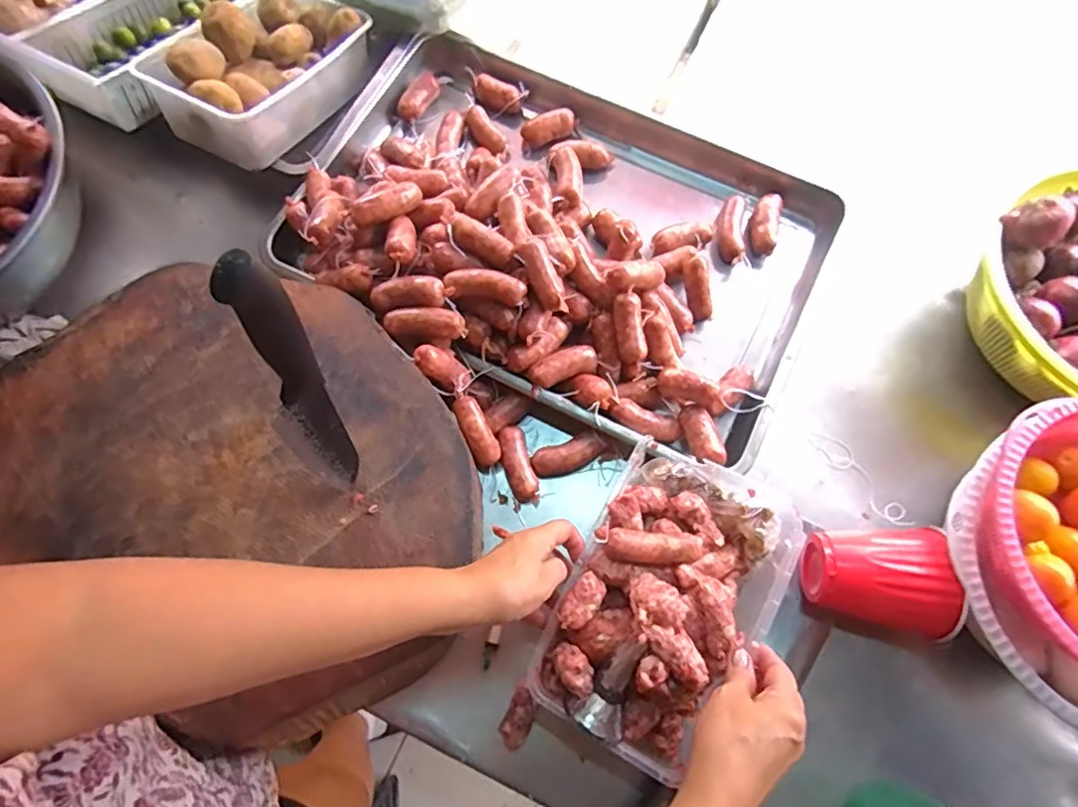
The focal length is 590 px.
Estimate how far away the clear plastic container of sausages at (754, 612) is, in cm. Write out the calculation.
Endpoints: (752, 479), (611, 752)
Actual size: about 26.2 cm
Size in the image = sqrt((752 - 611)^2 + (752 - 479)^2) = 307 px
Depth = focal length * actual size / size in the image = 590 * 26.2 / 307 = 50.4 cm
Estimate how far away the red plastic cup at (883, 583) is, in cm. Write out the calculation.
Endpoints: (799, 584), (961, 584)
Actual size: about 14.8 cm
Size in the image = 961 - 799 = 162 px
Depth = focal length * actual size / size in the image = 590 * 14.8 / 162 = 53.9 cm
